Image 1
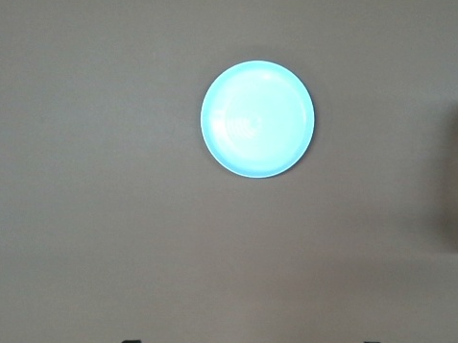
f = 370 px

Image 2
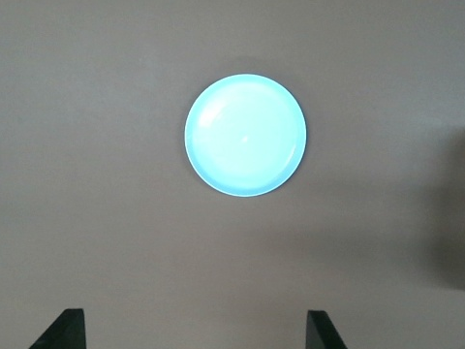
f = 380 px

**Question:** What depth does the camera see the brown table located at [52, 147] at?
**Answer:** About 618 mm

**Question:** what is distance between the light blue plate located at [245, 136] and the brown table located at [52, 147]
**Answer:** About 318 mm

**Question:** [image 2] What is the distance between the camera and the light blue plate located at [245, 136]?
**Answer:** About 588 mm

